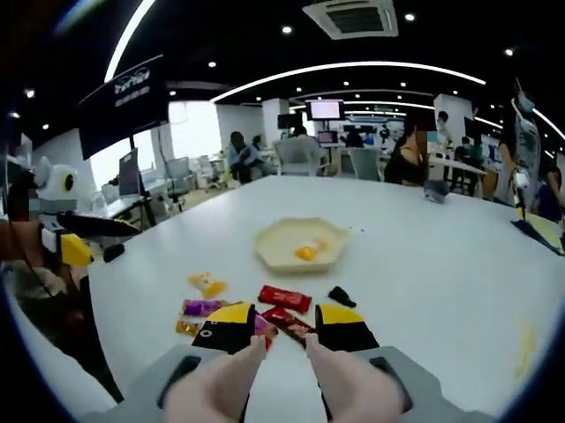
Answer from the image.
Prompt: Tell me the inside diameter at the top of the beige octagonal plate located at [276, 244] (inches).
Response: 8 in.

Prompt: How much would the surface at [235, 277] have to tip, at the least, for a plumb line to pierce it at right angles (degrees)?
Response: 0°.

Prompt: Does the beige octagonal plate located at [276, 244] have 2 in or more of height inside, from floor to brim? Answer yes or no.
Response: No.

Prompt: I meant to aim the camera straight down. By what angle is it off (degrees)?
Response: 68°.

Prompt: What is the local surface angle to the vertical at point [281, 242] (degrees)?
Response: 87°.

